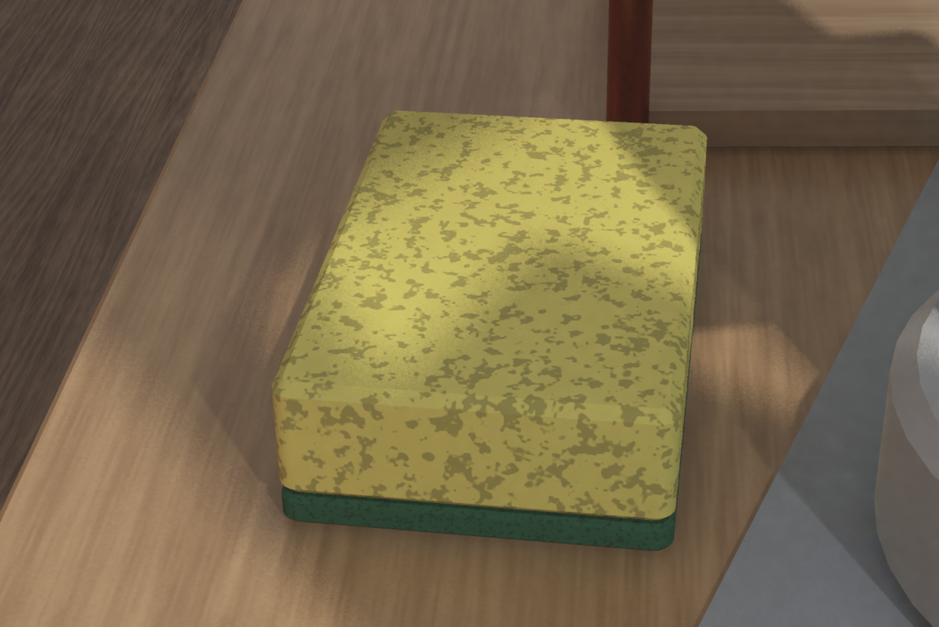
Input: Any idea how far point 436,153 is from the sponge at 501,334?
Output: 7.0 centimetres.
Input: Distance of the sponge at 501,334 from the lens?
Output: 33.1 centimetres.
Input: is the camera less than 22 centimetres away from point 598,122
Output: No.
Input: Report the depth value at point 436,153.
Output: 38.9 centimetres.
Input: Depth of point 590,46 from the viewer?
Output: 50.4 centimetres.
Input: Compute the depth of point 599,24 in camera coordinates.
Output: 51.6 centimetres.
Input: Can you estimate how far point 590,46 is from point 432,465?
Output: 21.0 centimetres.
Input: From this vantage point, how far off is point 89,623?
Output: 31.3 centimetres.
